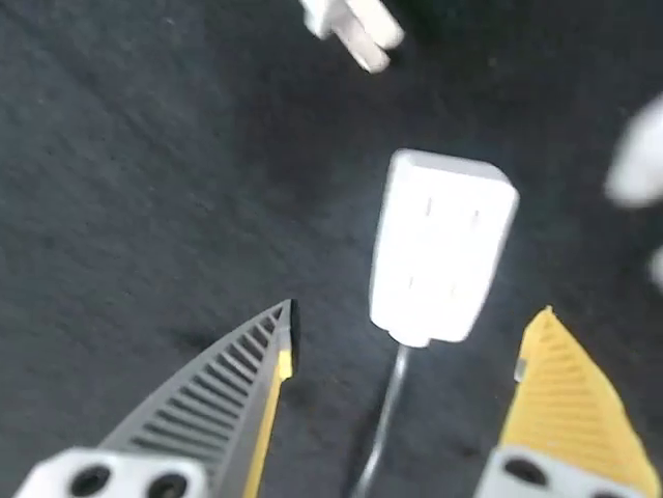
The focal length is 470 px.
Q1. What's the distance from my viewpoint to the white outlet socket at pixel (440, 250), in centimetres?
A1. The z-distance from the camera to the white outlet socket at pixel (440, 250) is 12.0 cm.

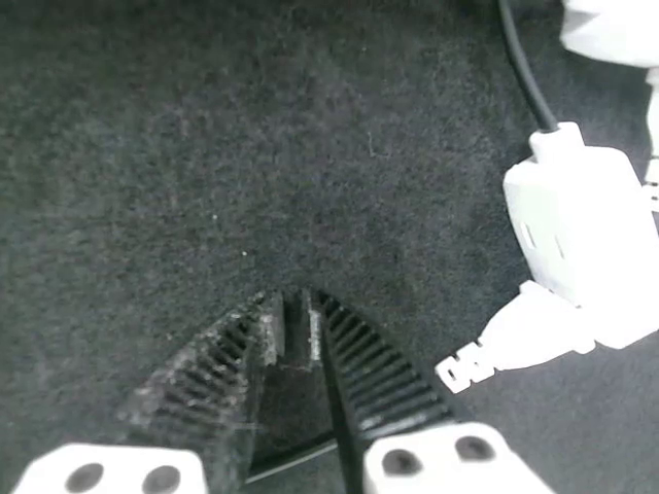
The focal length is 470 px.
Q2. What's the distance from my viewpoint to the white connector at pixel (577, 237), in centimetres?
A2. The z-distance from the camera to the white connector at pixel (577, 237) is 12.0 cm.

